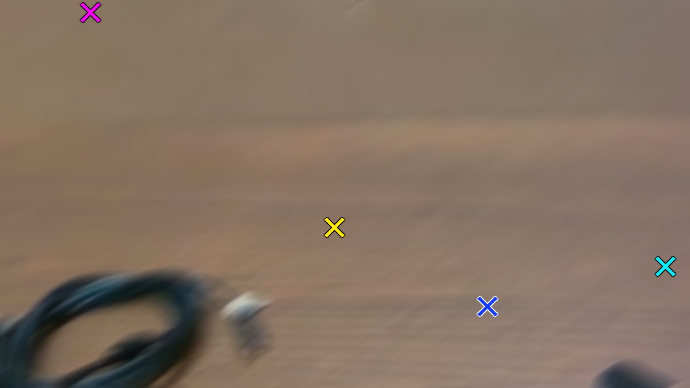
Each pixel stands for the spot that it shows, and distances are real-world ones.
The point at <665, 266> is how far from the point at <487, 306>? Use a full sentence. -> The real-world distance between the point at <487, 306> and the point at <665, 266> is approximately 10.6 centimetres.
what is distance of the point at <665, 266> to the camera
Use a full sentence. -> The z-distance from the camera to the point at <665, 266> is 42.2 centimetres.
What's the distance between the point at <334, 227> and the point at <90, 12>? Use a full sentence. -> The actual distance between the point at <334, 227> and the point at <90, 12> is close to 37.3 centimetres.
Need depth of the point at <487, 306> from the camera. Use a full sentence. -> The range from the camera to the point at <487, 306> is 40.7 centimetres.
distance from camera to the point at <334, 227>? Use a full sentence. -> In this image, the depth of the point at <334, 227> is roughly 49.8 centimetres.
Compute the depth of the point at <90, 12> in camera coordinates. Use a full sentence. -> The camera depth at the point at <90, 12> is 67.3 centimetres.
